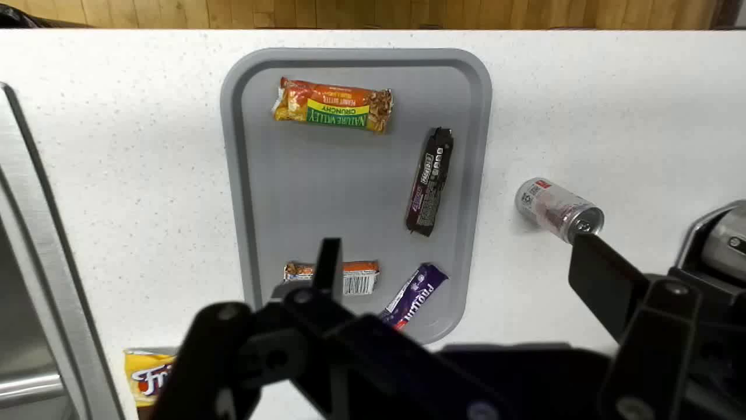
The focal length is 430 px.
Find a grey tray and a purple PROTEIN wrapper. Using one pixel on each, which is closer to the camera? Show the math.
Grey tray: pixel (322, 177), depth ≈ 49.7 cm
Purple PROTEIN wrapper: pixel (428, 276), depth ≈ 58.2 cm
Comparison: 49.7 < 58.2
Answer: grey tray
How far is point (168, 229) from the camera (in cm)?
46.9
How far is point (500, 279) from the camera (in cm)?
65.1
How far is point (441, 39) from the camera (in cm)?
47.8
